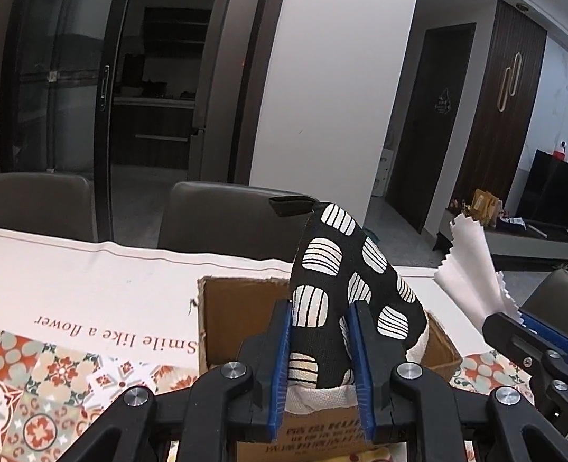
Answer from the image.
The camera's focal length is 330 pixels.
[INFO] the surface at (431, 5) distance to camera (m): 2.55
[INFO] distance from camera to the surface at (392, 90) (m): 1.32
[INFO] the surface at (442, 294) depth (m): 0.64
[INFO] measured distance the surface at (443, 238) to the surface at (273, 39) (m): 2.16
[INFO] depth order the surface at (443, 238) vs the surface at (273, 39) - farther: surface at (443, 238)
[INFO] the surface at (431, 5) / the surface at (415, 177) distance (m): 1.93
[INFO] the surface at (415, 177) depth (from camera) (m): 3.13
